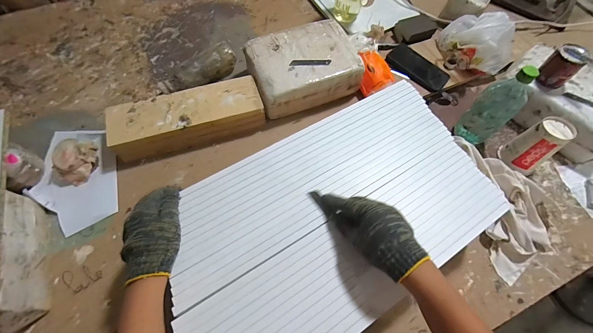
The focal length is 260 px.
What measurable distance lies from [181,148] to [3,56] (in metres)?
0.58

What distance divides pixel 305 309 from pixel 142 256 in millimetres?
233

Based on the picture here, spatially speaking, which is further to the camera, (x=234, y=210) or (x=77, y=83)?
(x=77, y=83)

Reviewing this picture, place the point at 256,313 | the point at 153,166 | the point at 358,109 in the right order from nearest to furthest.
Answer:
the point at 256,313
the point at 358,109
the point at 153,166

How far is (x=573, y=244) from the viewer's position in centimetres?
54.2

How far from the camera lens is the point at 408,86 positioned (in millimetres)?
578

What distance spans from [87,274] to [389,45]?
93.6 centimetres

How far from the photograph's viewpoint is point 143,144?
0.58 metres

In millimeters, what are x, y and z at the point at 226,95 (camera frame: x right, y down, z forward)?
(-165, -166, 623)

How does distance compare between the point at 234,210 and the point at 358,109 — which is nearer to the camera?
the point at 234,210

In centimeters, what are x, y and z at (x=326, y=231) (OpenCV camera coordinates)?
(4.7, 10.3, 41.8)

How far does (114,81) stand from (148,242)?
562 millimetres

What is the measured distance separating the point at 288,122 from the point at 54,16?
757 millimetres

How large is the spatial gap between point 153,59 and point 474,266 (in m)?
0.93

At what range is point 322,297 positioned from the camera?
377 millimetres

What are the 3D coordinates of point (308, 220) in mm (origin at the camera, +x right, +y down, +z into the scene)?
(20, 88, 430)

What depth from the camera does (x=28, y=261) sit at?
1.510ft

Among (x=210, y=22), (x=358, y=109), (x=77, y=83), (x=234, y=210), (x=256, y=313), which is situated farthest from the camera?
(x=210, y=22)

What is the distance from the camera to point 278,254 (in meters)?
0.41

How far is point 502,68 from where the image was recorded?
773mm

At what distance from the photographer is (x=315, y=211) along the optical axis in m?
0.44

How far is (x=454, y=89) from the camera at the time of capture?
76.4 cm

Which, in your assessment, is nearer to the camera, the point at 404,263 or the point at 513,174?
the point at 404,263
